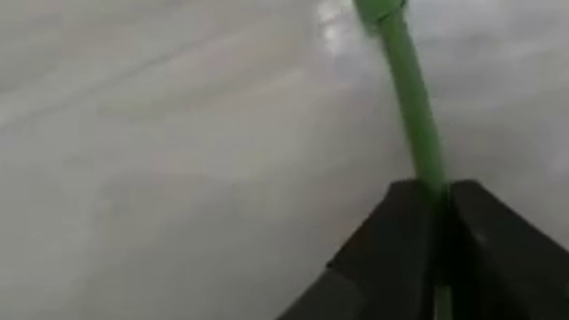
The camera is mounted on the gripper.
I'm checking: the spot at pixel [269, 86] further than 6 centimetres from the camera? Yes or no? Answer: yes
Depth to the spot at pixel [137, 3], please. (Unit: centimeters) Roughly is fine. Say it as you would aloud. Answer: eleven centimetres
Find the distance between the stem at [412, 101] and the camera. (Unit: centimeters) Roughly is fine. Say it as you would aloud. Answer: eleven centimetres
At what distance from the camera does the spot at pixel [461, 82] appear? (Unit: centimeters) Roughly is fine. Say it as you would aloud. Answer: eleven centimetres
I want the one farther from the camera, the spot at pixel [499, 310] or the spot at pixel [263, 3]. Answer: the spot at pixel [263, 3]
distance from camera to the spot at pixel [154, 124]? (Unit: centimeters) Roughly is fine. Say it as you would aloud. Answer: eleven centimetres
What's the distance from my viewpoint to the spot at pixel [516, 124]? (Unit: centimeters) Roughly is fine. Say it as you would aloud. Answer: eleven centimetres
